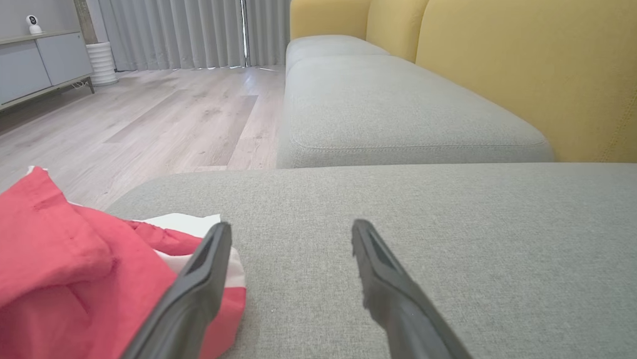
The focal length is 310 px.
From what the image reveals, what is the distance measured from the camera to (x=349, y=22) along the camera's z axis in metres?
2.579

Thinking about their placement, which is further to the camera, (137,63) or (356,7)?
(137,63)

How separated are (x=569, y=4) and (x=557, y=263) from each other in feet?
2.244

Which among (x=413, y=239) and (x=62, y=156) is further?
(x=62, y=156)

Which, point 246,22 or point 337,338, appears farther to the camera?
point 246,22

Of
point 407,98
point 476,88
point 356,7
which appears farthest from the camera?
point 356,7

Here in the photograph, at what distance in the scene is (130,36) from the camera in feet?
10.795

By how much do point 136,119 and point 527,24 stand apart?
6.396 feet

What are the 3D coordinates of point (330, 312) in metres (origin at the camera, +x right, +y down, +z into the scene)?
(0.009, 0.096, 0.217)

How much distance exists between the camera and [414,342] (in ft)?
0.208

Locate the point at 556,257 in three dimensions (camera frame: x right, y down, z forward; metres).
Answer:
(0.200, 0.066, 0.265)

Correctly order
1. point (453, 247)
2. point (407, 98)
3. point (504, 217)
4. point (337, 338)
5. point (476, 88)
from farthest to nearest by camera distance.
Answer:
1. point (476, 88)
2. point (407, 98)
3. point (504, 217)
4. point (453, 247)
5. point (337, 338)

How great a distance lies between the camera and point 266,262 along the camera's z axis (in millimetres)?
261

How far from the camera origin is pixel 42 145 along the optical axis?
148.9cm

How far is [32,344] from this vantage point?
0.106 m

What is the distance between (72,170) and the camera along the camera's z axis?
123.2cm

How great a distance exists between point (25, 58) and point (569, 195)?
2717 millimetres

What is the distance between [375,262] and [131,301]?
0.129 meters

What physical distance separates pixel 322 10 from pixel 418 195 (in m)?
2.589

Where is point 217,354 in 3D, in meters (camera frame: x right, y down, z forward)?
(-0.062, 0.107, 0.174)

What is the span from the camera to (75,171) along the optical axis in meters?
1.222

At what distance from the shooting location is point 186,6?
3.217 meters

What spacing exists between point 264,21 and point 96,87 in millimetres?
1814
